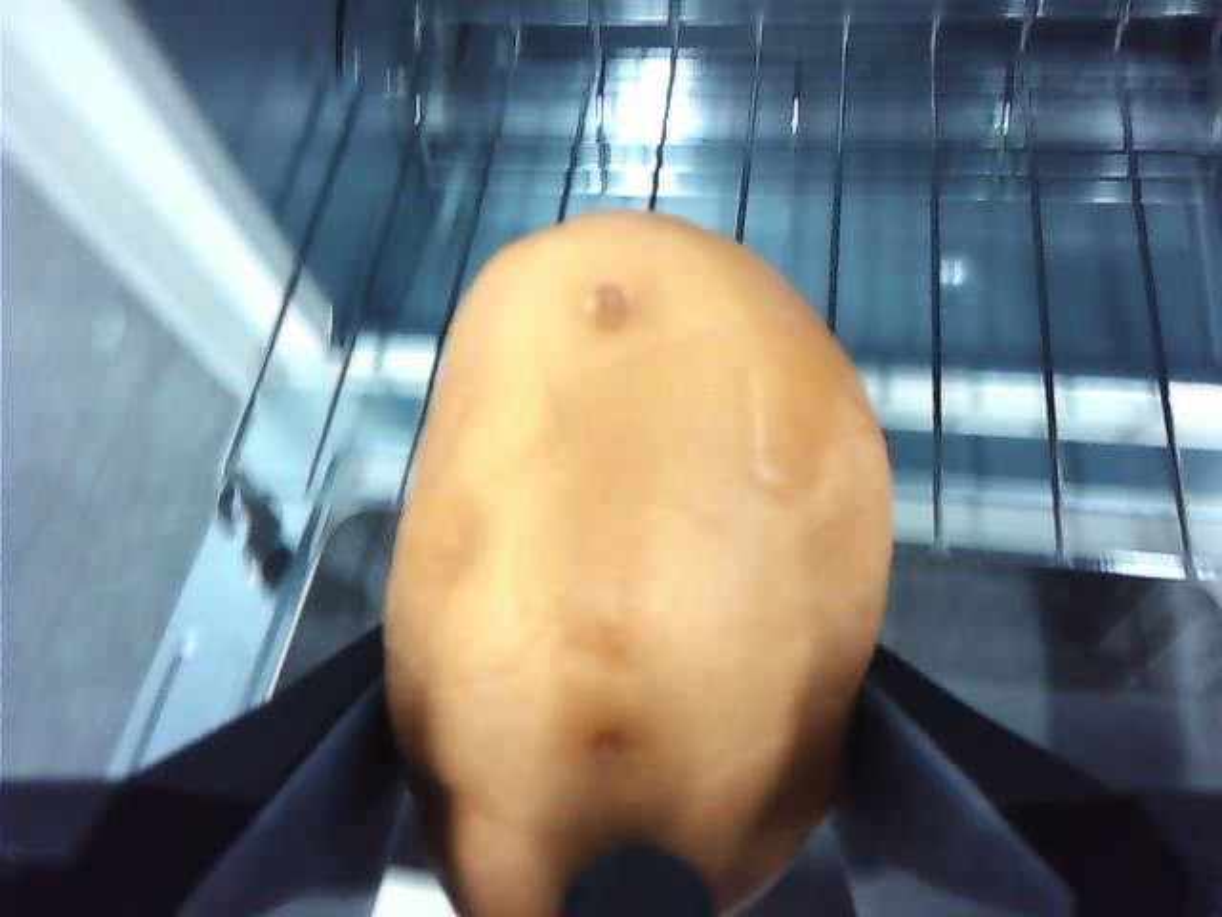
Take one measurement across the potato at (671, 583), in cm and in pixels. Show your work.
Physical span: about 5.3 cm
Edge pixels: (400, 534), (880, 622)
Span in pixels = sqrt((880 - 400)^2 + (622 - 534)^2) = 488 px
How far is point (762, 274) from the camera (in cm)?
9.4
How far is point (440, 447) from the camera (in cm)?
8.9
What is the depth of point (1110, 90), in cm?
27.4
